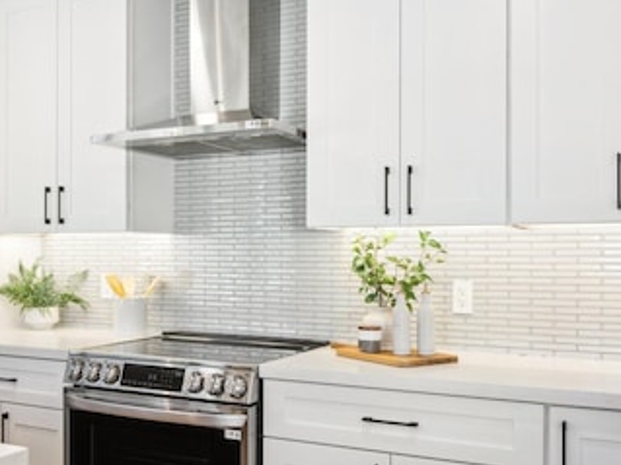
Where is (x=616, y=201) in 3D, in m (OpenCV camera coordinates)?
(0.91, -0.09, 2.39)

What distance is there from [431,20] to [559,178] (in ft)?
2.25

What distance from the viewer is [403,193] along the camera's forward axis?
2661 millimetres

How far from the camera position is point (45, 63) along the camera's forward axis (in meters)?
3.40

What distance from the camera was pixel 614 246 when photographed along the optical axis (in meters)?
2.68

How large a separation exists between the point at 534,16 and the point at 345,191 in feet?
2.70

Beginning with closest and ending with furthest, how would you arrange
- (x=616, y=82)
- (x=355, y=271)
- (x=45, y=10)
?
(x=616, y=82)
(x=355, y=271)
(x=45, y=10)

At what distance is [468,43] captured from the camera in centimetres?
260

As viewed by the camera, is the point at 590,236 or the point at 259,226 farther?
the point at 259,226

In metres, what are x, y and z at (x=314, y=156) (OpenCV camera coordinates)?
(0.01, -0.27, 2.81)

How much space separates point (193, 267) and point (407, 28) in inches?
55.4

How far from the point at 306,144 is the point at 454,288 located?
2.52 feet

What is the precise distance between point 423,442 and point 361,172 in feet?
3.17

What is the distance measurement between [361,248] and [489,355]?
0.62m

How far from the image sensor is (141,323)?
3.34m

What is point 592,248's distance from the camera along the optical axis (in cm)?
270

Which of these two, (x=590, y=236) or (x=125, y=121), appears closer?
(x=590, y=236)

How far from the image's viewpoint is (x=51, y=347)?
2.90m

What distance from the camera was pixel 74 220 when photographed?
3.29 metres

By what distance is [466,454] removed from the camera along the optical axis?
222cm

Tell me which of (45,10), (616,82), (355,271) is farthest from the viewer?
(45,10)

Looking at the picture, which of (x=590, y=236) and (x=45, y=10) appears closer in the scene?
(x=590, y=236)

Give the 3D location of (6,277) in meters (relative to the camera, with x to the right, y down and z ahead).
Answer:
(-1.47, 0.22, 3.57)
